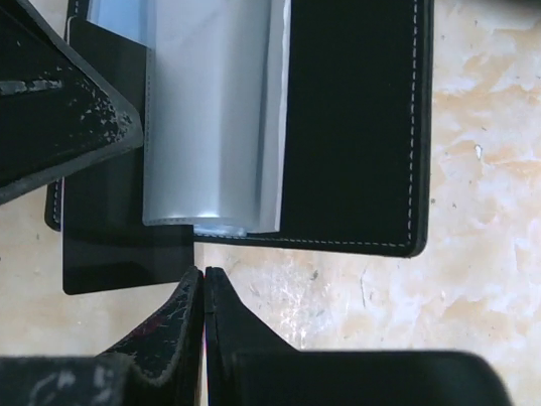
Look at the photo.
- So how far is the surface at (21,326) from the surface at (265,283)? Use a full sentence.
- The distance of the surface at (21,326) from the surface at (265,283) is about 3.8 inches.
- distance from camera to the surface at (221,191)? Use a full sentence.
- The surface at (221,191) sits 6.2 inches from the camera.
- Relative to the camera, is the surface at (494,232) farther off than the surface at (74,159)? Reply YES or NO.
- YES
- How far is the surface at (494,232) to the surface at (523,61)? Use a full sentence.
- The distance separating the surface at (494,232) and the surface at (523,61) is roughly 3.2 inches.
